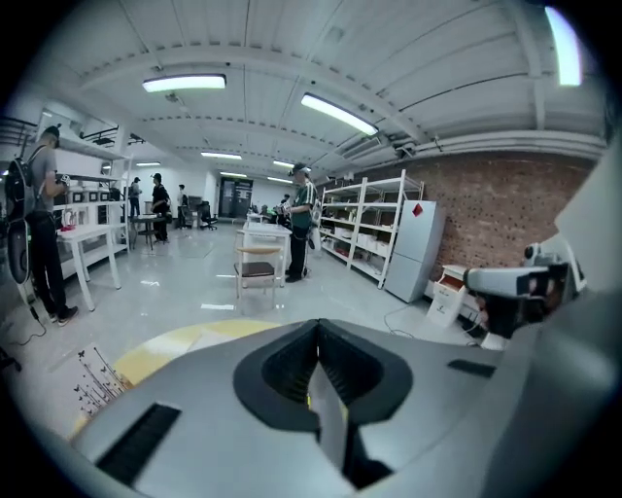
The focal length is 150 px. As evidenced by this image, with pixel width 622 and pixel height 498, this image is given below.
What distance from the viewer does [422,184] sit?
90.54 inches

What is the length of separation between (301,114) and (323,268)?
123.22 inches

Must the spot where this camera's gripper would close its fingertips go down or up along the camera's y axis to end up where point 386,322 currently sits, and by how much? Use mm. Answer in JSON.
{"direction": "down", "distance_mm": 831}

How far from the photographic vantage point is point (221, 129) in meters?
2.45

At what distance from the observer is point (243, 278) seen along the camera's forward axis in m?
1.29

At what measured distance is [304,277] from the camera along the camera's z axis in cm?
252.1

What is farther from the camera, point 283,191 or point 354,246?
point 283,191

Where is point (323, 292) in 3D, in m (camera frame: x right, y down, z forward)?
(0.154, 0.624, 2.116)

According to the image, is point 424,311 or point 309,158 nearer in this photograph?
point 424,311

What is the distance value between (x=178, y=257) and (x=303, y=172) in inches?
108.75

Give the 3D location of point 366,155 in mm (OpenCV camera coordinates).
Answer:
(1281, -2244, 3020)

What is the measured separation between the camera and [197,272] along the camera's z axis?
6.312ft

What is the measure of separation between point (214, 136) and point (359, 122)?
3666mm

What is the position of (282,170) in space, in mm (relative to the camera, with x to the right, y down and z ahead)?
(-1116, -2925, 4993)

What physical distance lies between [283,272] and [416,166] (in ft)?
10.78

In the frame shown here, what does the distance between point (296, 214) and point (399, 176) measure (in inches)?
100.98

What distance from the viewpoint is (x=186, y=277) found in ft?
5.64

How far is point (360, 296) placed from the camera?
84.92 inches

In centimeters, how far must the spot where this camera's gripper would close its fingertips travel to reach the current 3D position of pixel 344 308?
185.0

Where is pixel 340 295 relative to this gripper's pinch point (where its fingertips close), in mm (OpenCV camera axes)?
(407, 619, 2004)

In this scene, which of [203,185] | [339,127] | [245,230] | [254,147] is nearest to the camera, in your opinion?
[245,230]

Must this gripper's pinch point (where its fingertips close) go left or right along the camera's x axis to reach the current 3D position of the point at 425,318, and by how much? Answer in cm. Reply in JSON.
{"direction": "right", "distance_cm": 158.5}

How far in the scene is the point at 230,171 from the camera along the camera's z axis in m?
4.74

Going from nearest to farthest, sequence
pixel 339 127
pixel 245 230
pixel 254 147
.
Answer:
pixel 245 230 < pixel 339 127 < pixel 254 147

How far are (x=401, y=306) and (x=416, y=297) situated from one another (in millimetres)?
430

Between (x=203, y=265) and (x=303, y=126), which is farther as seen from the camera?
(x=303, y=126)

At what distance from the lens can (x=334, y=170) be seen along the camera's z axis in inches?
196.26
